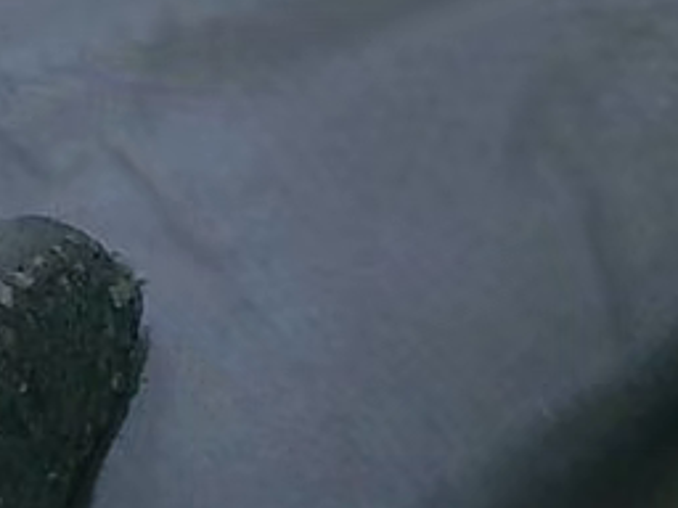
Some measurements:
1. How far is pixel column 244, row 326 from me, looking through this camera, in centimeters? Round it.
11
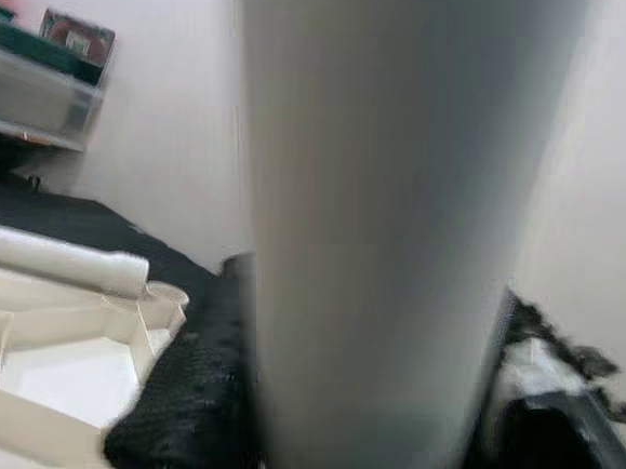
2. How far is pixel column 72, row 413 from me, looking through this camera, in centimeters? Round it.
32
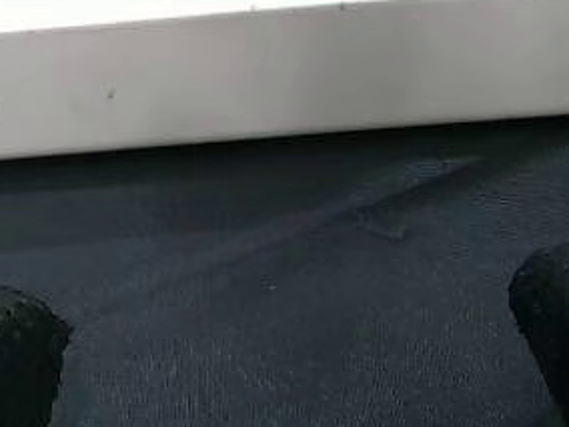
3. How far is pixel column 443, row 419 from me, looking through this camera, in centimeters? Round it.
14
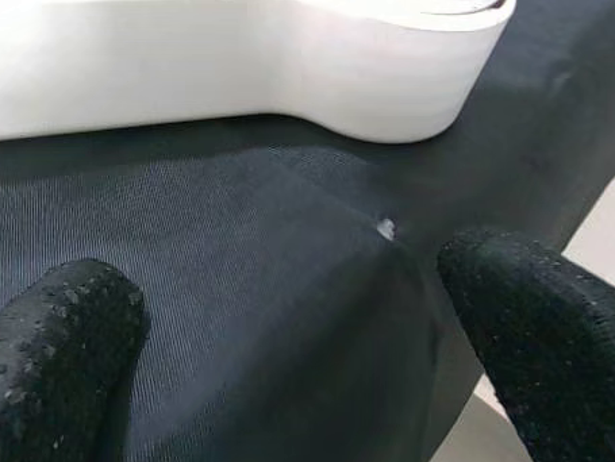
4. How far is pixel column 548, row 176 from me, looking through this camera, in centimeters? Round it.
19
